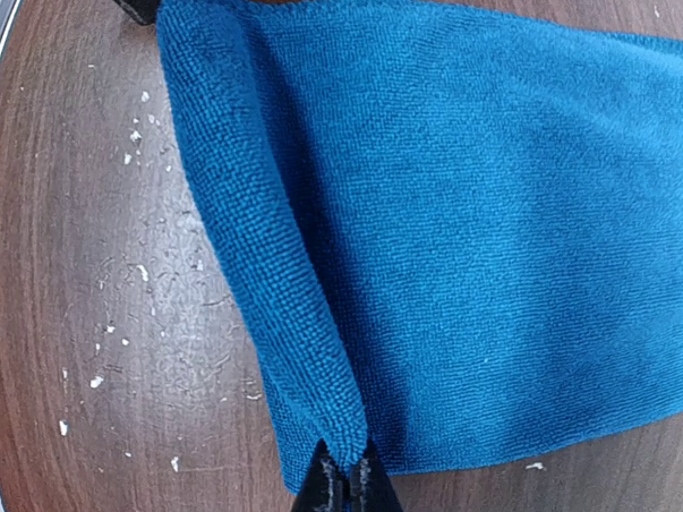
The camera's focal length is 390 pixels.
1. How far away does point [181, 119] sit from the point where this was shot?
Approx. 8.2 cm.
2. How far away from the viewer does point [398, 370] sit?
Approx. 10.5 cm.
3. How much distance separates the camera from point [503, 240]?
Approx. 10.5 cm.
